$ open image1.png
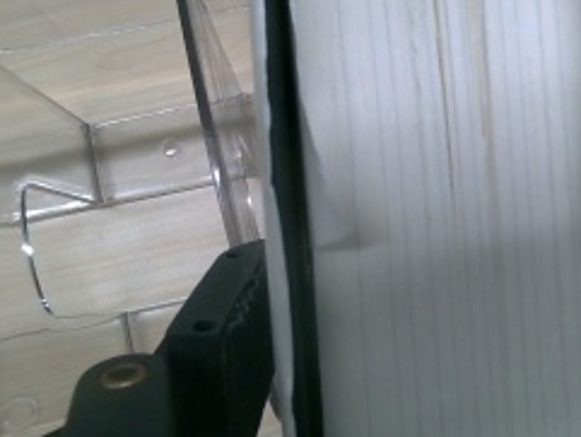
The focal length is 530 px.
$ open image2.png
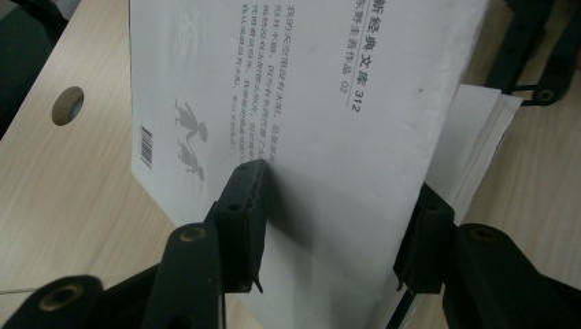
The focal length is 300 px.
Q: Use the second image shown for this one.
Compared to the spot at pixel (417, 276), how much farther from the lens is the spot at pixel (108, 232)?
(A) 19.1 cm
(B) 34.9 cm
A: A
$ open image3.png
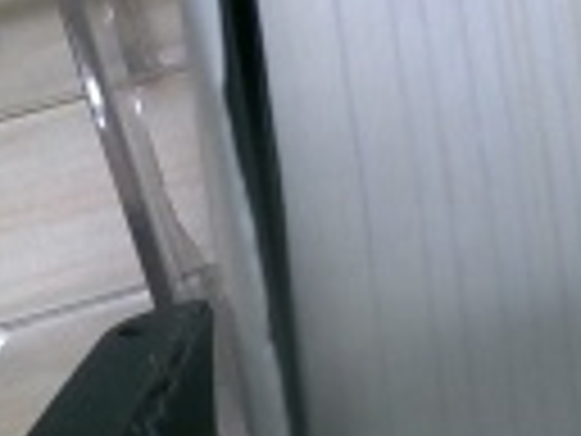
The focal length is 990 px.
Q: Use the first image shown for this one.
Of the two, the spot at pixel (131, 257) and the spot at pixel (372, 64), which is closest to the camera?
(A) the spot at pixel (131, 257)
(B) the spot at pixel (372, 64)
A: B
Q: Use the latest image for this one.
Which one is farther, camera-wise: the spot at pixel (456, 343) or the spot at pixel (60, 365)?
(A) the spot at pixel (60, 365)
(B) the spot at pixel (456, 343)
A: A
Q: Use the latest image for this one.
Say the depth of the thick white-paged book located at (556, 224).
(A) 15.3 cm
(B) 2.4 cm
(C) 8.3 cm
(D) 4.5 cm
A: C
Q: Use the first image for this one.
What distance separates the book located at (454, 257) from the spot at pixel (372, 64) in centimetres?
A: 2.6 cm
